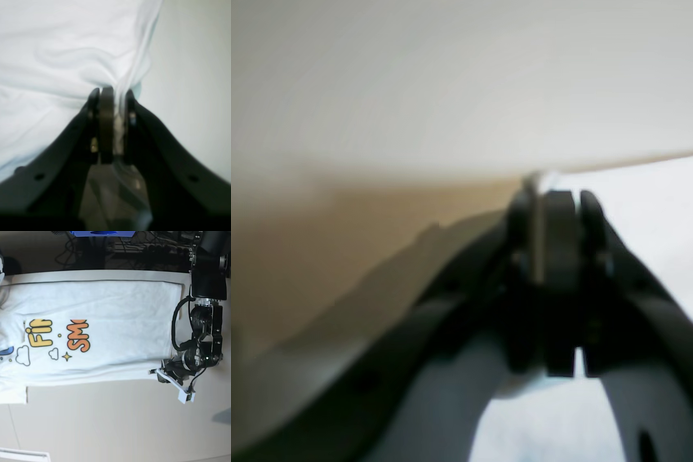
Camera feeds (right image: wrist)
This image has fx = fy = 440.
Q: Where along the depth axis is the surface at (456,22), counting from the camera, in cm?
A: Somewhere near 17.4 cm.
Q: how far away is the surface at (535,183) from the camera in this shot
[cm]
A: Roughly 17.4 cm.
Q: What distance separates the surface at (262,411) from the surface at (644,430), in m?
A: Roughly 0.135 m in a straight line.
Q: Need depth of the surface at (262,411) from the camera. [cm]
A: I'd say 16.4 cm.
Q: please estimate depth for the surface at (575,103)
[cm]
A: The surface at (575,103) sits about 17.7 cm away.
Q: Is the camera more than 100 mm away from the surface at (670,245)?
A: Yes.
